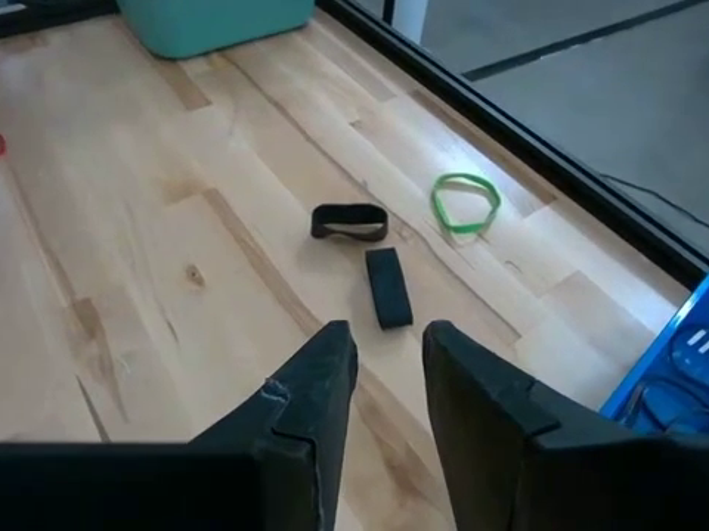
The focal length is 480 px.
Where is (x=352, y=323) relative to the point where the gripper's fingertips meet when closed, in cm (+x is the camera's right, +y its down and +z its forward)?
(-1.1, 1.9, 18.9)

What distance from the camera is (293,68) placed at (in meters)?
0.466

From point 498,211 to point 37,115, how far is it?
0.387m

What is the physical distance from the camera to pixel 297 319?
29.7cm

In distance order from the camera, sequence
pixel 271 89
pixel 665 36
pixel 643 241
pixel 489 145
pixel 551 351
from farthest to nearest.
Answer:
pixel 665 36, pixel 271 89, pixel 489 145, pixel 643 241, pixel 551 351

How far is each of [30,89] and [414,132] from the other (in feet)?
1.126

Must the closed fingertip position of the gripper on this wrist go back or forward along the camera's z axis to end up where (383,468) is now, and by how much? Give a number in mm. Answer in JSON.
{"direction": "forward", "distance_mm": 138}

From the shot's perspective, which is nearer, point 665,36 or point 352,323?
point 352,323

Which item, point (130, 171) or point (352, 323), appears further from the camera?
point (130, 171)

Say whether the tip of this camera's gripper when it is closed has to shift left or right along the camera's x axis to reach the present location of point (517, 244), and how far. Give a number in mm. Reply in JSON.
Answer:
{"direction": "right", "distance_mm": 108}

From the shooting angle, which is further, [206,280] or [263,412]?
[206,280]

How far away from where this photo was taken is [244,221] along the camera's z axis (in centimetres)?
34.3

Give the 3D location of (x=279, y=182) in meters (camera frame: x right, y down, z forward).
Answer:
(-0.057, -0.064, 0.369)

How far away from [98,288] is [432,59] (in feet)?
1.165

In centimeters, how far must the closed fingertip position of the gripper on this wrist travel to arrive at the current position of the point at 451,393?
2.5

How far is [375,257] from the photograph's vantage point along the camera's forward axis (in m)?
0.309

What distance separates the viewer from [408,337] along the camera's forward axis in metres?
0.296

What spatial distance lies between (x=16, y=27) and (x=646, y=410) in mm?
625

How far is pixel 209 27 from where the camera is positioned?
1.468 feet

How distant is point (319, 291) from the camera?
12.27 inches

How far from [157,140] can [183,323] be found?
0.586 feet

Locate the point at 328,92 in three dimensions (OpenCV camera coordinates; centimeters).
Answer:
(-2.4, -16.2, 44.6)

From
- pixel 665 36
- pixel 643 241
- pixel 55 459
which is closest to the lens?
pixel 55 459

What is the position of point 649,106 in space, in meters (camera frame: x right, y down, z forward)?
(1.233, -0.664, 2.005)

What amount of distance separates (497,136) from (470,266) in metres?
0.146

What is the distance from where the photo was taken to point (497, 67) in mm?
2117

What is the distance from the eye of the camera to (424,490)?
0.797ft
